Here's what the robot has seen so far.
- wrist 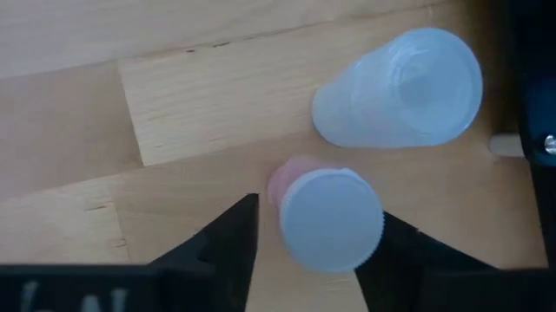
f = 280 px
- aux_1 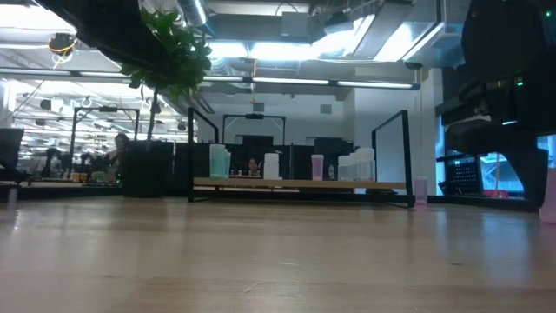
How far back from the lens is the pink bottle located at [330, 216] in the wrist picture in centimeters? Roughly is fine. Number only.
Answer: 7
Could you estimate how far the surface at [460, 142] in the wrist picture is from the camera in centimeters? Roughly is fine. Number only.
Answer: 14
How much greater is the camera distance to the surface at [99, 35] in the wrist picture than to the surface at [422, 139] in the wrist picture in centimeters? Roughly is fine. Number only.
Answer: 4
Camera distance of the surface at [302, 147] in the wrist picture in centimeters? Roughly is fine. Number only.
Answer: 13
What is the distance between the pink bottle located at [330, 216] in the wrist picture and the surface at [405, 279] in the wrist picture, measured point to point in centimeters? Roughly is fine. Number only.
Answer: 2
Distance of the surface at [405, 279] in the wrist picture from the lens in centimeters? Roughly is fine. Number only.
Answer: 7
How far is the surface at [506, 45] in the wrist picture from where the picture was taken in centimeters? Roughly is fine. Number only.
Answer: 13
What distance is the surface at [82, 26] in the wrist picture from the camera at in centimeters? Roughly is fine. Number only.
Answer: 12
